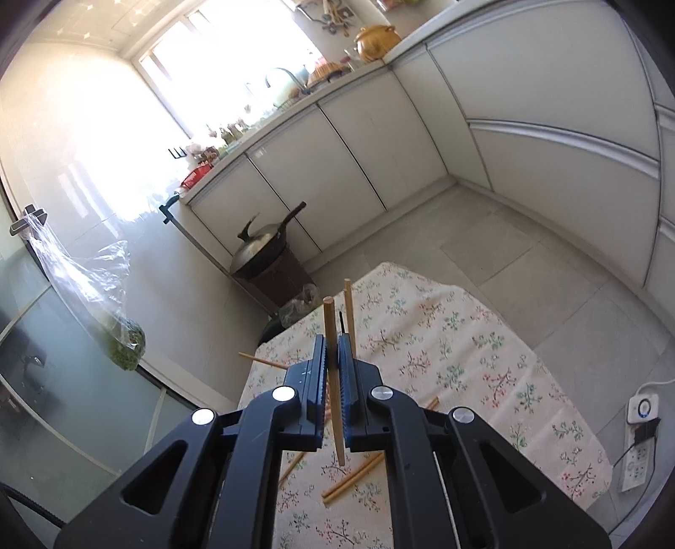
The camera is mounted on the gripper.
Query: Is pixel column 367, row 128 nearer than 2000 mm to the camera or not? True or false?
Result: True
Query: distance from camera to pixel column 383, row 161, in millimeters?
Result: 1153 mm
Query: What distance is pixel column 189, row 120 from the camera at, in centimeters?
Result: 142.0 cm
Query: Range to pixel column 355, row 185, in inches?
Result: 47.6 in
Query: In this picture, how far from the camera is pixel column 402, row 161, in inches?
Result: 45.7 in
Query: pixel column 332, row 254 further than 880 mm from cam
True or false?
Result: True
